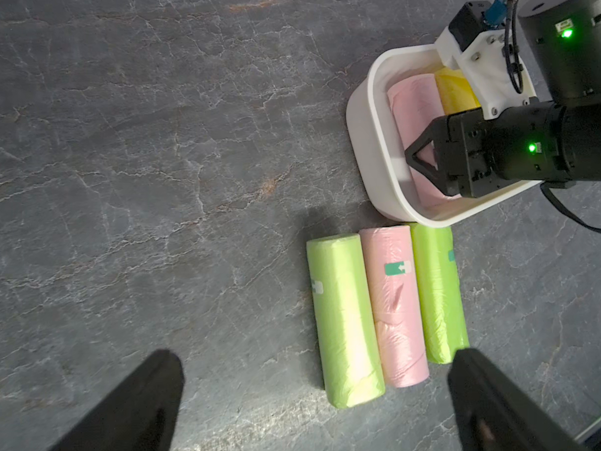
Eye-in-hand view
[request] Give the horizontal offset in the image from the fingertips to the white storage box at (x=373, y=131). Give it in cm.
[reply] 5.9cm to the right.
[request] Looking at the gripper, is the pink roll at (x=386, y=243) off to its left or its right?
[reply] Right.
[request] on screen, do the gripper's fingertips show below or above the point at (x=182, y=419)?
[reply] Above.
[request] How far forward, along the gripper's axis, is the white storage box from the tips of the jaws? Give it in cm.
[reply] 22.7cm.
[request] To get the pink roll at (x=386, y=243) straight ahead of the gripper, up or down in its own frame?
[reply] Down.
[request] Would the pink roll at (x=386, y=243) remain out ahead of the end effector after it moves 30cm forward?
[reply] No.
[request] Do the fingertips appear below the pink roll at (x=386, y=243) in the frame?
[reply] Yes.
